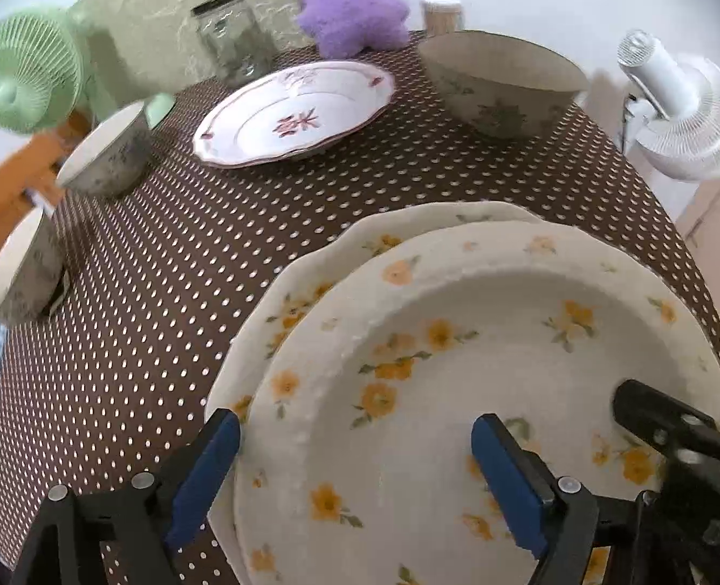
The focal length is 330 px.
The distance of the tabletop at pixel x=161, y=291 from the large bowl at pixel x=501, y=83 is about 25 cm.
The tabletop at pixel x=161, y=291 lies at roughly 20 cm from the camera.
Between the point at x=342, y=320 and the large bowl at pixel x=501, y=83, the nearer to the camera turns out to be the point at x=342, y=320.
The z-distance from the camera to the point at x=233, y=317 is 18 cm.
